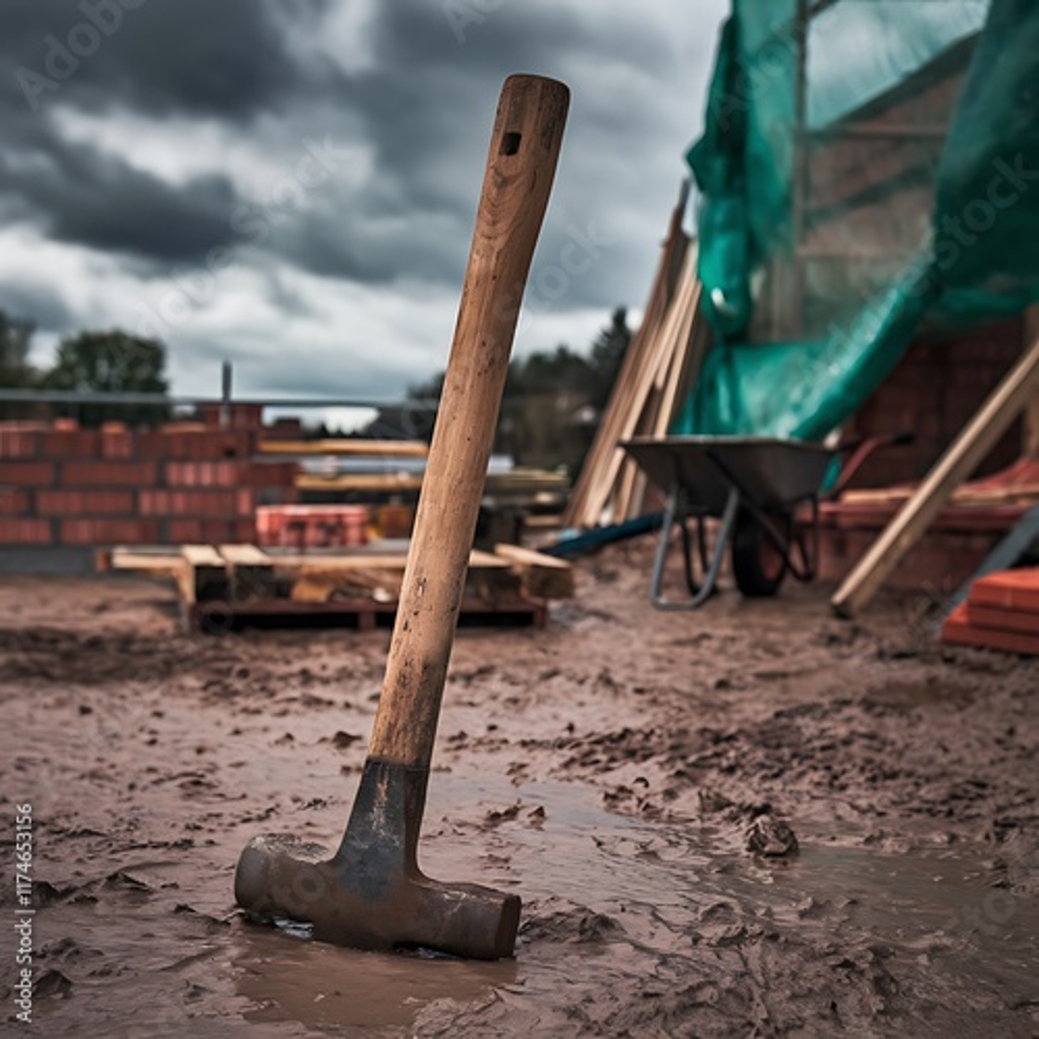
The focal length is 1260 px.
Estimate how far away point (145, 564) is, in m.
6.223
